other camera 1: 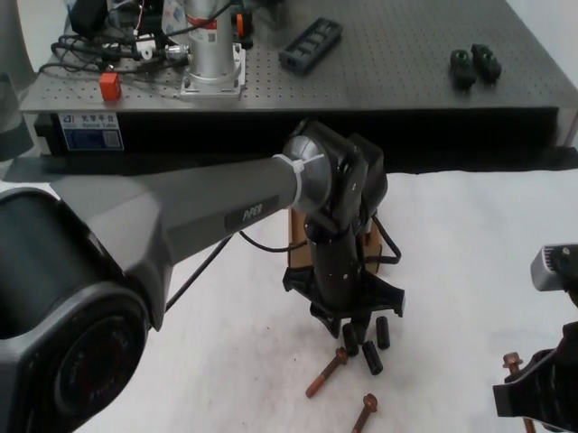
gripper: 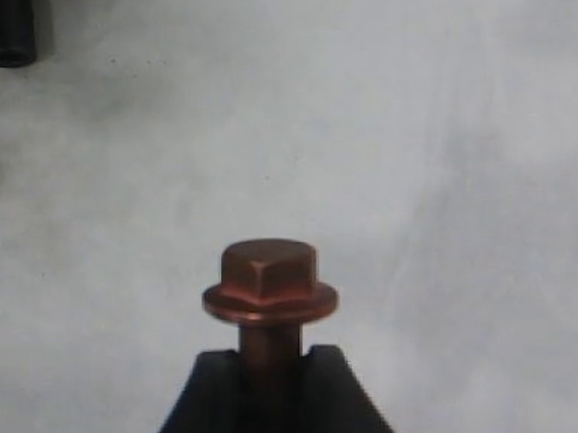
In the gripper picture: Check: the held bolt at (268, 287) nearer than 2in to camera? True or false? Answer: False
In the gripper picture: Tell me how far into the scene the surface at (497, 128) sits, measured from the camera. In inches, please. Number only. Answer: 9.4
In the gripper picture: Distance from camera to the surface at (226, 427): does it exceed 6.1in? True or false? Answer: False
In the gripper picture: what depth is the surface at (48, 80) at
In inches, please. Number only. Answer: 10.0
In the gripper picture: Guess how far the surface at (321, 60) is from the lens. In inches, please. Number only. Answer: 9.7
